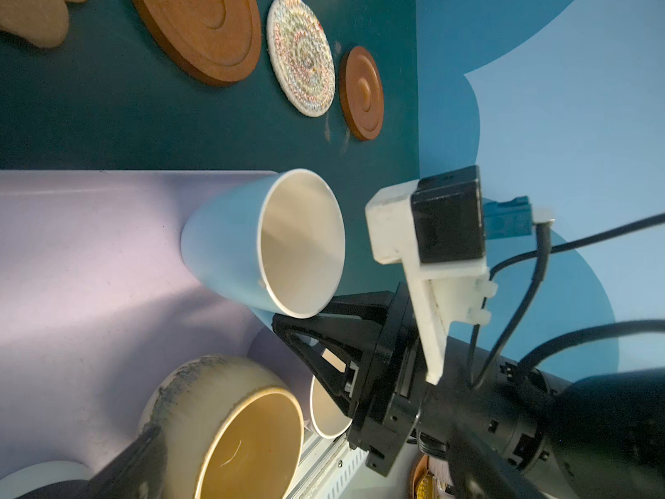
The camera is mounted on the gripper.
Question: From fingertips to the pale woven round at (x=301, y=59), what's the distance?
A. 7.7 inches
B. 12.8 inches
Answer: B.

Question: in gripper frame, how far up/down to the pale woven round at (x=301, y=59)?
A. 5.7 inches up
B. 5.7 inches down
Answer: A.

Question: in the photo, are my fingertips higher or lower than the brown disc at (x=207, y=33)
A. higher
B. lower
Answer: B.

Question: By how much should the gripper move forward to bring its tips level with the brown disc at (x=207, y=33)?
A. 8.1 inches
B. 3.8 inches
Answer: A.

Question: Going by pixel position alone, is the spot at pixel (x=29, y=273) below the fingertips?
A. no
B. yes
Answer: A.

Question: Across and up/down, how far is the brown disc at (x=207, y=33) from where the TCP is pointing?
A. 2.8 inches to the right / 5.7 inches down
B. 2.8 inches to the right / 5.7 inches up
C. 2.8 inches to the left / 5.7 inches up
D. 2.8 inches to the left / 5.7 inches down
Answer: C.

